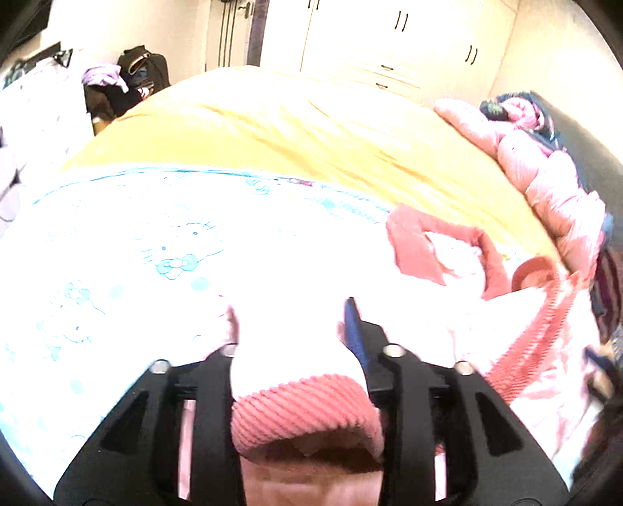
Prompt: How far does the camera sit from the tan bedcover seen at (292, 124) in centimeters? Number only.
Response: 52.7

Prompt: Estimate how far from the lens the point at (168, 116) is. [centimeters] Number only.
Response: 48.1

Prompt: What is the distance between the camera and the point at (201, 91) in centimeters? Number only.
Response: 65.2

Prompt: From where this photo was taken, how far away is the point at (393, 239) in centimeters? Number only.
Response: 27.6

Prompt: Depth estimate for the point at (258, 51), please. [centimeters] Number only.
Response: 167.7

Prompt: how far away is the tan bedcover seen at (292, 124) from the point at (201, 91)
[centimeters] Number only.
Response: 44.7

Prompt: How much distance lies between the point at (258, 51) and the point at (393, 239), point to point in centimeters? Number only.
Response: 241.0

